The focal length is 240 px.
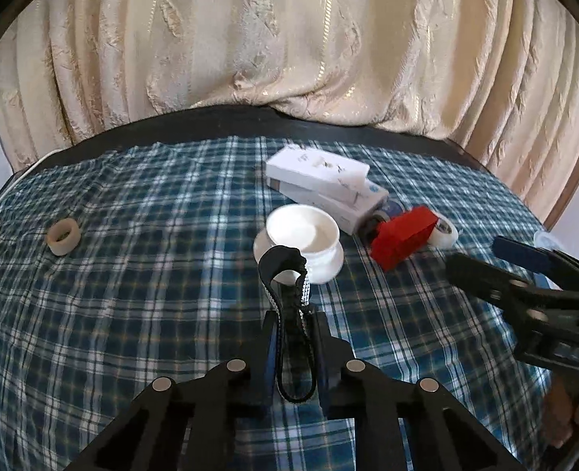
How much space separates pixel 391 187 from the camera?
26.5cm

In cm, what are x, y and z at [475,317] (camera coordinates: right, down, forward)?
(15.0, 6.3, 14.6)

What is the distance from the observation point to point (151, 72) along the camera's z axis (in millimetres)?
324

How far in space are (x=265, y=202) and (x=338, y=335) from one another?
5.21 inches

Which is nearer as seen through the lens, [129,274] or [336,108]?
[129,274]

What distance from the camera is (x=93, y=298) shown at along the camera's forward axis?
12.9 centimetres

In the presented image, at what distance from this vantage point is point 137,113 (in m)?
0.368

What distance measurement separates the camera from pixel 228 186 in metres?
0.232

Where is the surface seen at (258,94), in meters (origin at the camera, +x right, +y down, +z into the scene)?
(-0.055, -0.249, 0.376)

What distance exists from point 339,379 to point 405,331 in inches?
3.63

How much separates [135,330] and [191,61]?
42.2cm

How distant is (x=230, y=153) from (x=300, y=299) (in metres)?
0.229

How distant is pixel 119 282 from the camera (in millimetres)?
141

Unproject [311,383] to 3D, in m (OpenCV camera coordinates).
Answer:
(0.012, 0.077, 0.111)

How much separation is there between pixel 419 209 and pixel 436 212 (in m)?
0.059

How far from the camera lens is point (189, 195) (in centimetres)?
21.8

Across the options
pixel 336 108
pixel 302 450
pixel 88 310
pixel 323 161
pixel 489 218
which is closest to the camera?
pixel 302 450

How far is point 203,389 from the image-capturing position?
6.0cm

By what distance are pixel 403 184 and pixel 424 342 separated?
0.676ft

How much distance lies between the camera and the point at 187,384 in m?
0.063

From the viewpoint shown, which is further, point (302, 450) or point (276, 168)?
point (276, 168)

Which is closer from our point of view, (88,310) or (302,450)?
(302,450)

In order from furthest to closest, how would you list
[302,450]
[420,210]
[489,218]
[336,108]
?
[336,108], [489,218], [420,210], [302,450]
